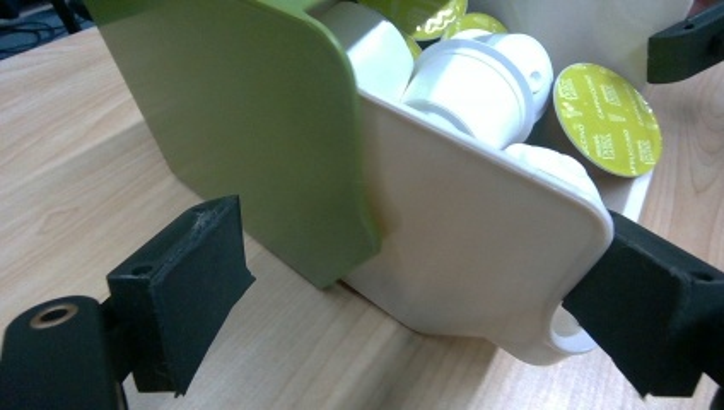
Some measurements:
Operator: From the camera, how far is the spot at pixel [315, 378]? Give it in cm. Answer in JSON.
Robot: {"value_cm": 15}
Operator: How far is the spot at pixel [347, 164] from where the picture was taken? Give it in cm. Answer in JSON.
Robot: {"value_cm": 9}
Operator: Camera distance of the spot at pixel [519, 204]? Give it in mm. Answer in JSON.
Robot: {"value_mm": 73}
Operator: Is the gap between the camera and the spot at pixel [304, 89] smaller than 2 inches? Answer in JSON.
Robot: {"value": false}
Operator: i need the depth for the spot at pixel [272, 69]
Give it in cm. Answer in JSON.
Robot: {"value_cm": 9}
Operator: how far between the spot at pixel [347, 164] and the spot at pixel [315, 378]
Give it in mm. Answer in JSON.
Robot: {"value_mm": 103}
